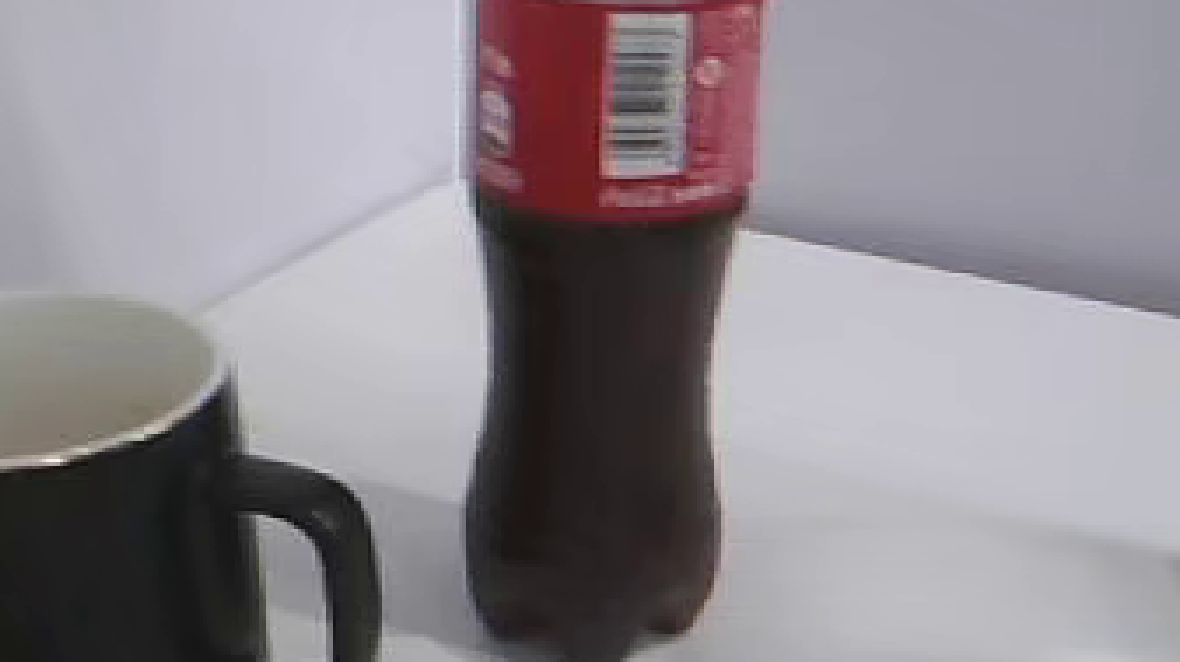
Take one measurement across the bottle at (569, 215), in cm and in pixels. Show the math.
True size ≈ 5.5 cm
Edges: (476, 214), (735, 218)
Size in pixels = √((735 − 476)² + (218 − 214)²) = 259 px
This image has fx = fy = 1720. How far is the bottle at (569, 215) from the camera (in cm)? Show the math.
Depth = focal length × true size ÷ size in pixels = 1720 × 5.5 ÷ 259 = 36.5 cm
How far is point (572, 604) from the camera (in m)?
0.395
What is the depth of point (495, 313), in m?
0.383
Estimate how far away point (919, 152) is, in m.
0.676
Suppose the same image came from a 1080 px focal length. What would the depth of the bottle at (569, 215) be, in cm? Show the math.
Depth = focal length × true size ÷ size in pixels = 1080 × 5.5 ÷ 259 = 22.9 cm
